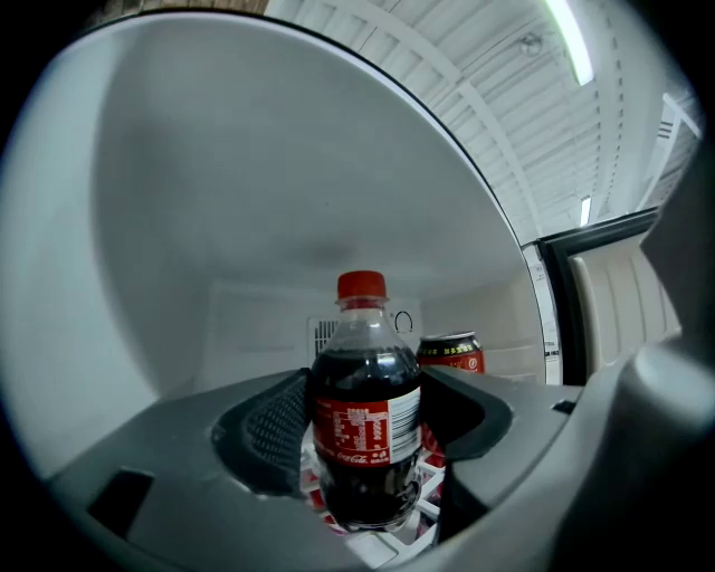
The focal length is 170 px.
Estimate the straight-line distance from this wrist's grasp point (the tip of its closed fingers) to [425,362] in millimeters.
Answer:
54

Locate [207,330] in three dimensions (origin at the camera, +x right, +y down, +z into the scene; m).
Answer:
(-0.153, 0.046, 0.132)

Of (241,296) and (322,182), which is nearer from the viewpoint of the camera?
(322,182)

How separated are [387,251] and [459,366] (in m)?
0.11

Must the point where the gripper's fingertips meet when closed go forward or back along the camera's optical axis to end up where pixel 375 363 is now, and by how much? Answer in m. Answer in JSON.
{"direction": "back", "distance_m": 0.043}

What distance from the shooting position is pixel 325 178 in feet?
0.20

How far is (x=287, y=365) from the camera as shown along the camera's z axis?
174 mm

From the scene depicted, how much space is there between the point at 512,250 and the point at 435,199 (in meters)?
0.14

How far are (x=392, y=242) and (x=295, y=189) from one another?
0.07m

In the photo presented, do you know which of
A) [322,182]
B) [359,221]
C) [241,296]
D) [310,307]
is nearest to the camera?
[322,182]

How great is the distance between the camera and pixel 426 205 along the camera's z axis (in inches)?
3.16

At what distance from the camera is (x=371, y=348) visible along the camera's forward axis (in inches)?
2.84

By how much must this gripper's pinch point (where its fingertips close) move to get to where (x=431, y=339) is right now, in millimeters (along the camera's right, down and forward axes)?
(55, -6, 26)

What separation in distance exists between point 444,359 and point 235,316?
205 millimetres

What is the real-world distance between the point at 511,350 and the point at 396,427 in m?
0.24

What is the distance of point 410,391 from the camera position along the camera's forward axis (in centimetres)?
6.4

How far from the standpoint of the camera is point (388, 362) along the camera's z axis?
6.8 centimetres

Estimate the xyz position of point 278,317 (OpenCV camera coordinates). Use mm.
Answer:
(-94, 39, 183)

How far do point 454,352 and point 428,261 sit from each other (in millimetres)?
82

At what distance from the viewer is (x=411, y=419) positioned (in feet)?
0.20

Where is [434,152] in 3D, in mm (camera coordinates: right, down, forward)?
(29, -52, 53)

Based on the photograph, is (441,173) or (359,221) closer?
(441,173)

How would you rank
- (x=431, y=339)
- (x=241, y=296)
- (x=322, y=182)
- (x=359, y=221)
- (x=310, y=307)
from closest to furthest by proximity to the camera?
(x=322, y=182), (x=359, y=221), (x=431, y=339), (x=241, y=296), (x=310, y=307)

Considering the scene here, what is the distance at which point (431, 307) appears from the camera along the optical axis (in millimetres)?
299

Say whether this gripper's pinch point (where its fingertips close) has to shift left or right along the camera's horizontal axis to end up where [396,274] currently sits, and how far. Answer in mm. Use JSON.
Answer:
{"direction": "right", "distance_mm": 30}

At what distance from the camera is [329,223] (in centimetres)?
8.7

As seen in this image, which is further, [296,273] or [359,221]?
[296,273]
